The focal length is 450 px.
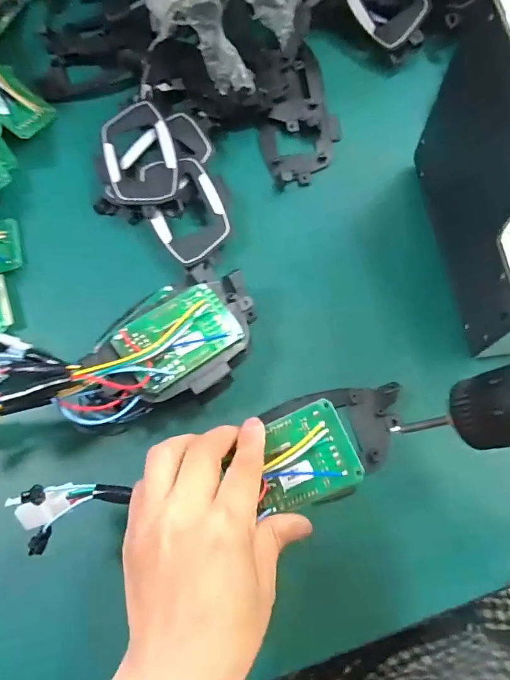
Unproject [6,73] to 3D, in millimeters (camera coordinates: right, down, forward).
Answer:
(-227, -244, 409)

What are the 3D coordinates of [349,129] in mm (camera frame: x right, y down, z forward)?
(84, -187, 398)

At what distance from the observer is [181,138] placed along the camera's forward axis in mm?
380

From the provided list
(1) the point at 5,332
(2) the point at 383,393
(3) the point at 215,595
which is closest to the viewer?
(3) the point at 215,595

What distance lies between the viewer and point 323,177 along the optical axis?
0.38 m

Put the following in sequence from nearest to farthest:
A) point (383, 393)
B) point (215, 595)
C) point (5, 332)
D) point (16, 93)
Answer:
point (215, 595), point (383, 393), point (5, 332), point (16, 93)

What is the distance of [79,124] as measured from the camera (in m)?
0.42

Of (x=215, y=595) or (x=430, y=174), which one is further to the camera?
(x=430, y=174)

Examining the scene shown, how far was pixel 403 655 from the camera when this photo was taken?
0.35m

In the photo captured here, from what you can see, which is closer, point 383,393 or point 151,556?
point 151,556

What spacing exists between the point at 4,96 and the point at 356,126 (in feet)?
1.04

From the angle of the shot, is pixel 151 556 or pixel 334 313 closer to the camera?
pixel 151 556

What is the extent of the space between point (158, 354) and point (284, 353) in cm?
9.7

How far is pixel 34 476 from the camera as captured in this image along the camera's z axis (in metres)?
0.32

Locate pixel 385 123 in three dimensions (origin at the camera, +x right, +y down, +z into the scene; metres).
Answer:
(0.116, -0.193, 0.398)

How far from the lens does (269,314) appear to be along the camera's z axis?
0.34 m

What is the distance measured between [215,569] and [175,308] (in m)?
0.17

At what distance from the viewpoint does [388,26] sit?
0.42 m

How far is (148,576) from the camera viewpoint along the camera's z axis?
7.99 inches

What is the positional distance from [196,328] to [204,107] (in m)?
0.22

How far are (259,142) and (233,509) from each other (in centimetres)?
32.1

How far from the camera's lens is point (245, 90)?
1.215 feet

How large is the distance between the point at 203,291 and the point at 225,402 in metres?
0.08
